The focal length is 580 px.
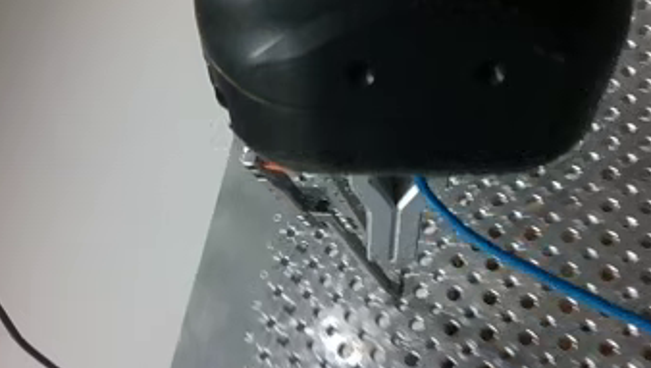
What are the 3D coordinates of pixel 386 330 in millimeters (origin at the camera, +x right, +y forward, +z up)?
(35, 333, -84)

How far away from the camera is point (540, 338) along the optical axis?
1.001 feet

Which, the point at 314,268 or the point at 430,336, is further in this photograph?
the point at 314,268

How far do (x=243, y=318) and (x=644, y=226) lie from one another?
9.41 inches

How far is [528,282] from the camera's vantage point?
1.048ft

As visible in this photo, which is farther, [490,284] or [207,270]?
[207,270]

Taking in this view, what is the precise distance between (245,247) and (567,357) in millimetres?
206

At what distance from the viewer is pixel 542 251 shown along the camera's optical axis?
32.6cm

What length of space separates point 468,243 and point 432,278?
1.17 inches

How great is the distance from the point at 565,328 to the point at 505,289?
0.119 ft

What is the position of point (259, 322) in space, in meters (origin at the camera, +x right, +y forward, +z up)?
(-0.041, 0.362, -0.086)

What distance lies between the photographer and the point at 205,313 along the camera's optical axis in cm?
37.6

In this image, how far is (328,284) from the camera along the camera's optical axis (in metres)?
0.36

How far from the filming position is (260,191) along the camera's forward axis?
1.328 ft

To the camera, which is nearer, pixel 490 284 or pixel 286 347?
pixel 490 284

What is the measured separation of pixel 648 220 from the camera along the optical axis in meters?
0.32

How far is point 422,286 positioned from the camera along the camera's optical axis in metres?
0.34
